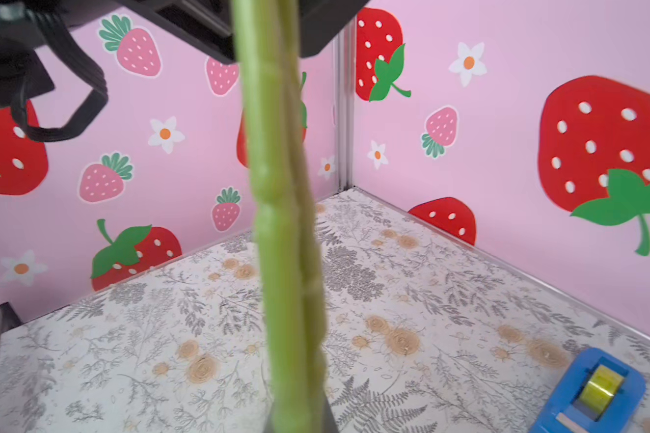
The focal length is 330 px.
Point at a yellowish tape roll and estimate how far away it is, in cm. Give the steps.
Pixel: (602, 386)
Endpoints: (588, 408), (613, 370)
Span in pixels = sqrt((613 - 588)**2 + (408 - 370)**2) = 45 px
Physical span ~ 4.2 cm
Depth = focal length * physical span / span in pixels = 330 * 4.2 / 45 = 30.8 cm
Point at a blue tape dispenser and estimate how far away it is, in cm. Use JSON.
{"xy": [582, 420], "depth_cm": 30.8}
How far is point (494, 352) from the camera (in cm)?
41.9
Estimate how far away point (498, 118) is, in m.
0.524
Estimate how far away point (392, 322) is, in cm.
47.0
